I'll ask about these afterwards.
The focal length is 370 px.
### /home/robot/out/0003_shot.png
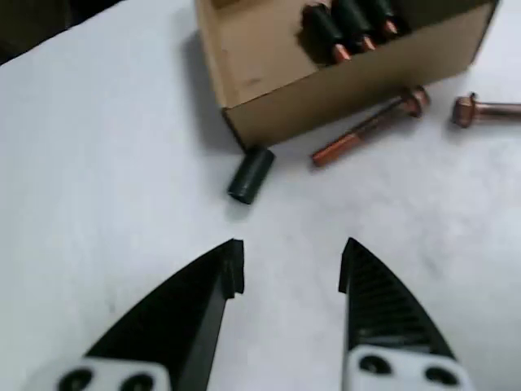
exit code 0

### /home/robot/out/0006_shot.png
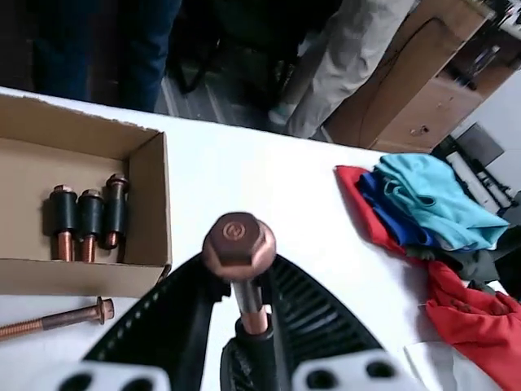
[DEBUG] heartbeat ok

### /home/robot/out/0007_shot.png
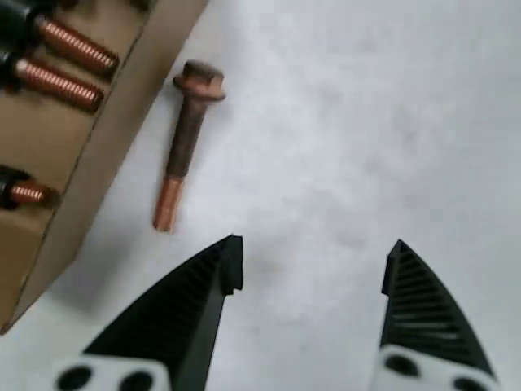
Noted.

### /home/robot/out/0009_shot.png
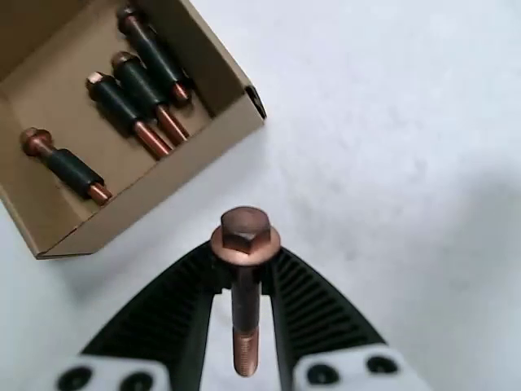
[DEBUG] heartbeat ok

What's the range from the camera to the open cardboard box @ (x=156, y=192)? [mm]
Its depth is about 224 mm.
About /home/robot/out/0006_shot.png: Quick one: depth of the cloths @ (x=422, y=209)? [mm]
Its depth is about 480 mm.
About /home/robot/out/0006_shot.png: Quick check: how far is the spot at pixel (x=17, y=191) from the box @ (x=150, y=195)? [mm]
Best guess: 105 mm.
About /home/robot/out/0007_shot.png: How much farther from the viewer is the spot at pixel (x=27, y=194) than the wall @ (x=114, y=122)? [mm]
36 mm more distance.
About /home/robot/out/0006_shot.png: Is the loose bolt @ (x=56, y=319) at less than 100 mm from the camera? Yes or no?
No.
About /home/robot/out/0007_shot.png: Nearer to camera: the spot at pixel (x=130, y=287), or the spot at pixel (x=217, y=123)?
the spot at pixel (x=217, y=123)
